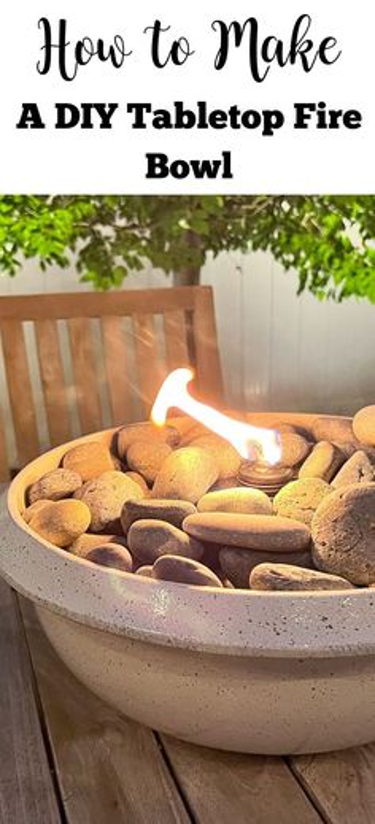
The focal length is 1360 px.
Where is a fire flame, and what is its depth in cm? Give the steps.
Location: (215, 419)
Edges: (161, 388), (280, 456)
Apparent size = √((280 - 161)² + (456 - 388)²) = 137 px
Physical size ≈ 10.7 cm
Depth = focal length × physical size / apparent size = 1360 × 10.7 / 137 = 106.2 cm
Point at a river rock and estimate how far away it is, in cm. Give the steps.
Location: (248, 531)
Edges: (183, 524), (309, 537)
Apparent size = √((309 - 183)² + (537 - 524)²) = 127 px
Physical size ≈ 8.7 cm
Depth = focal length × physical size / apparent size = 1360 × 8.7 / 127 = 93.2 cm
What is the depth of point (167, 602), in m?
0.886
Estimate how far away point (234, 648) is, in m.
0.863
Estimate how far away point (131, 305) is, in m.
1.575
